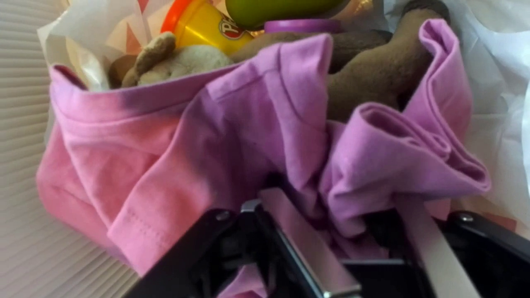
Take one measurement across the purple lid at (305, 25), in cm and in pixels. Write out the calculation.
True size: about 4.6 cm
Edges: (264, 25), (340, 26)
Size in pixels = sqrt((340 - 264)^2 + (26 - 25)^2) = 76 px
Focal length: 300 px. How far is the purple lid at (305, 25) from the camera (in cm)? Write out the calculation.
Depth = focal length * true size / size in pixels = 300 * 4.6 / 76 = 18.2 cm
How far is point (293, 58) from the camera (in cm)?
10.8
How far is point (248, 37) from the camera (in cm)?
20.5
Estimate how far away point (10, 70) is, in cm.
19.4
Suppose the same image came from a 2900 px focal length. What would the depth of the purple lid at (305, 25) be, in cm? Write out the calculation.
Depth = focal length * true size / size in pixels = 2900 * 4.6 / 76 = 175.5 cm
